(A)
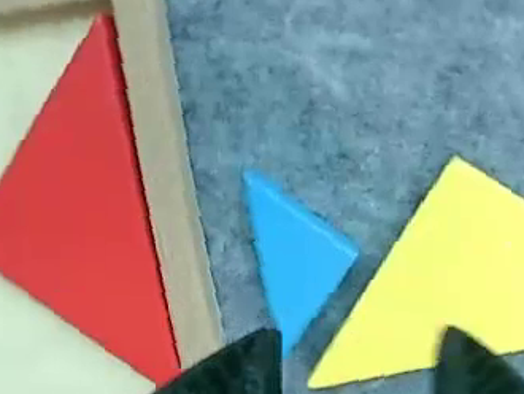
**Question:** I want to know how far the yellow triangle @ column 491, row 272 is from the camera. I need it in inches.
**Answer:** 6.4

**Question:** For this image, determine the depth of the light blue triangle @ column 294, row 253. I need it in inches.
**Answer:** 6.8

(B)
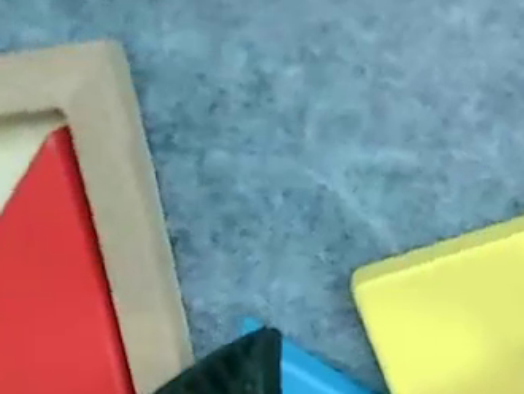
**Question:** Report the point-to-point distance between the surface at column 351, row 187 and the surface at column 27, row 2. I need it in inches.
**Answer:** 2.5

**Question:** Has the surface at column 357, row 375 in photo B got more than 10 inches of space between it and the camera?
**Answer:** no

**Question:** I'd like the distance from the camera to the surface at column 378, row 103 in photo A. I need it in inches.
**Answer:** 6.8

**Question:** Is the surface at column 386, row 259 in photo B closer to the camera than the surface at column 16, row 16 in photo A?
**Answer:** yes

